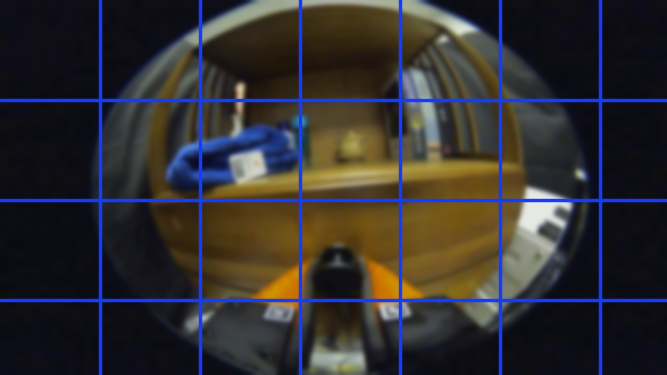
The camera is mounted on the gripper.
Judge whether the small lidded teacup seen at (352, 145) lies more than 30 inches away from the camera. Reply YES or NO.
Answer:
NO.
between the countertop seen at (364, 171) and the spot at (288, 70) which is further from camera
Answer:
The spot at (288, 70).
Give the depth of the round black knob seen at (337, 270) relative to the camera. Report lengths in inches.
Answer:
4.1 inches.
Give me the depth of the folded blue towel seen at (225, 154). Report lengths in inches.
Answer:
6.3 inches.
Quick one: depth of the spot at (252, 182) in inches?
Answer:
6.1 inches.
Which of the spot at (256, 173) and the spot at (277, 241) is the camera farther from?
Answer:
The spot at (256, 173).
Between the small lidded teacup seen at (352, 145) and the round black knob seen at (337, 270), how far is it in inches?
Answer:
14.1 inches.
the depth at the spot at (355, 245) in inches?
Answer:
5.7 inches.
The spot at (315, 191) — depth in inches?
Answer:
5.5 inches.
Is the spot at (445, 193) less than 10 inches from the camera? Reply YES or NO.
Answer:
YES.
